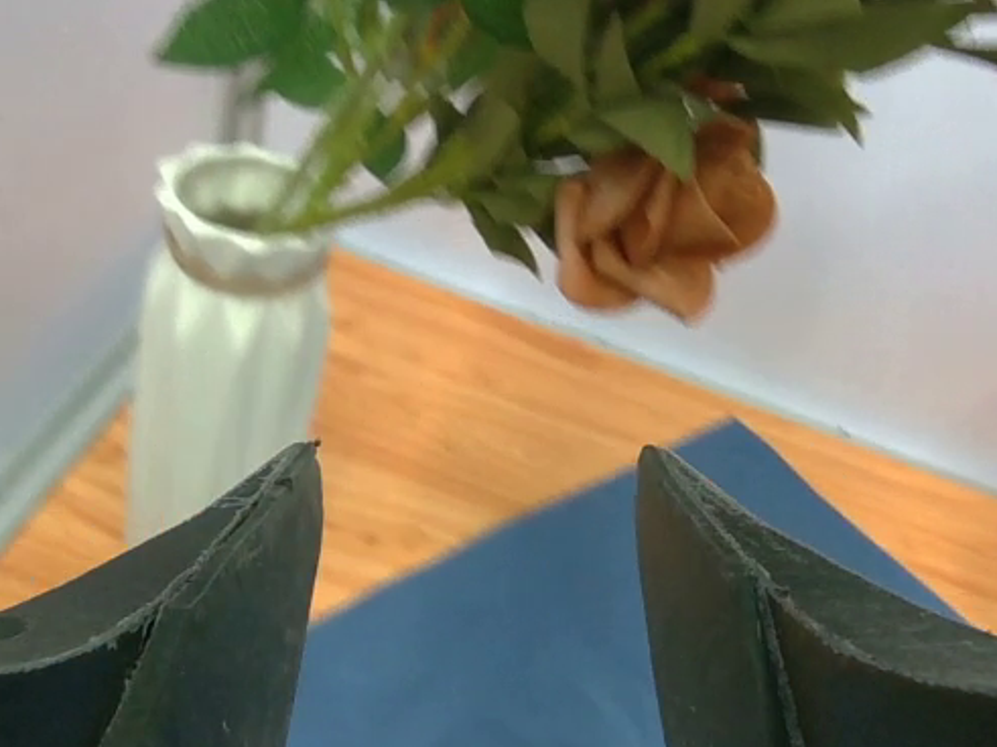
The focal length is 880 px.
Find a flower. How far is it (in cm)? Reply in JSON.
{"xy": [650, 228], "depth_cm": 18.8}
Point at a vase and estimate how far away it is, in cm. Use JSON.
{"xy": [232, 309], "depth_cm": 33.0}
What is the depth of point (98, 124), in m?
0.503
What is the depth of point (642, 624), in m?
0.533
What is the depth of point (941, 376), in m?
0.714
